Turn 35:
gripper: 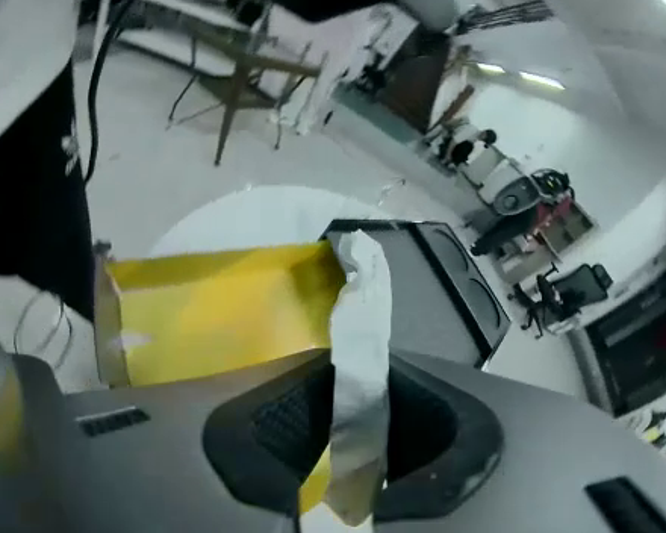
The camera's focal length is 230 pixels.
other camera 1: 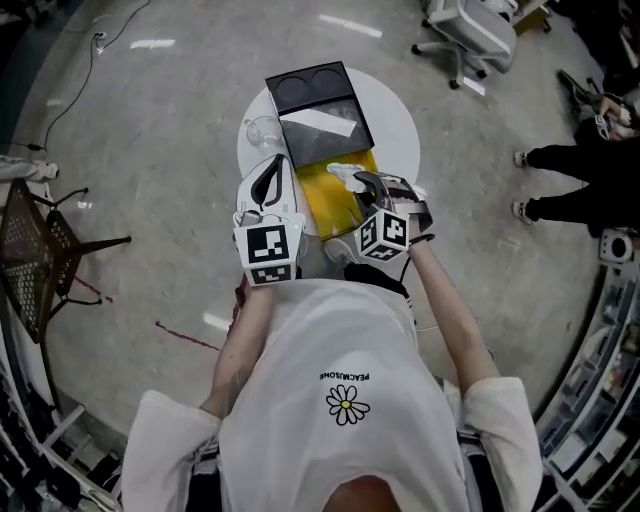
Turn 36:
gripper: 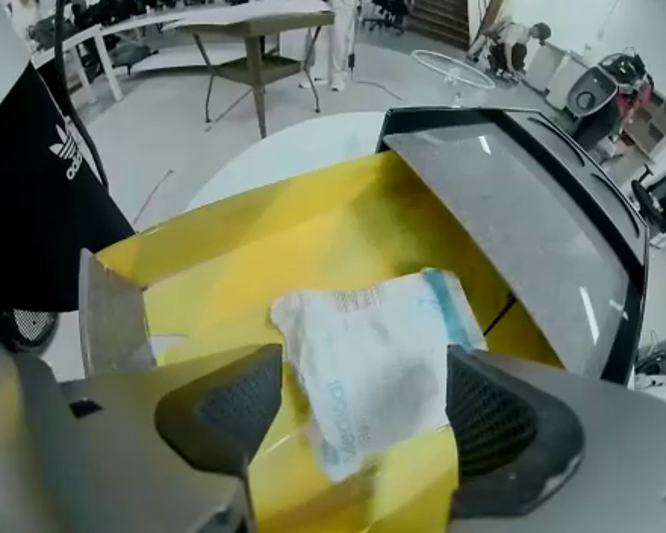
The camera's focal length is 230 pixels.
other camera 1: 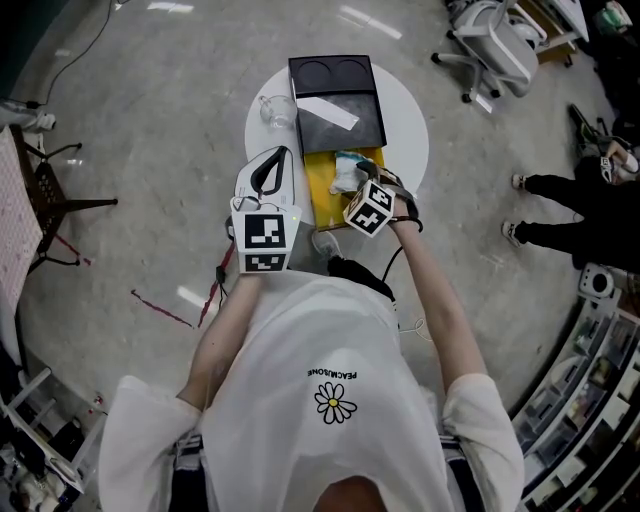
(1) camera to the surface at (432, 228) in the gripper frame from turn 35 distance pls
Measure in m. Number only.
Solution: 0.32
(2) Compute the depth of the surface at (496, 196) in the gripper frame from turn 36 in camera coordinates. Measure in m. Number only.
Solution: 0.12
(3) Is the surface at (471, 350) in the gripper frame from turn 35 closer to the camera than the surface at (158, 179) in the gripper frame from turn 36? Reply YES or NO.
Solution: YES
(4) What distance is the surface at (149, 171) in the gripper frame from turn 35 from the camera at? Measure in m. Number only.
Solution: 0.95
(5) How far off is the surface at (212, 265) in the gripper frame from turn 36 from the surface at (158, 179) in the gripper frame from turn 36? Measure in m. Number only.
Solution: 1.35
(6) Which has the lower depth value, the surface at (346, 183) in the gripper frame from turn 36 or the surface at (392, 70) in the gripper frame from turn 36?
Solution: surface at (346, 183) in the gripper frame from turn 36
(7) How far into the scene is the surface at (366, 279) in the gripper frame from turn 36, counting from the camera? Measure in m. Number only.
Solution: 0.15
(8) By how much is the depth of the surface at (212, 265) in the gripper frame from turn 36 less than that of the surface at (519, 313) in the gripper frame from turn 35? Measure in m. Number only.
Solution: 1.99
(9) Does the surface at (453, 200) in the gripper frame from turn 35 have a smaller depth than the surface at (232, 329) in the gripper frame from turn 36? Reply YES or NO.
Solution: NO
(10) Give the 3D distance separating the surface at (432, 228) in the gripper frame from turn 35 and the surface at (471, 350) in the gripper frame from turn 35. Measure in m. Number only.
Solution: 0.18
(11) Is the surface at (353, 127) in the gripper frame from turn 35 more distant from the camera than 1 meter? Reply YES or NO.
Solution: YES
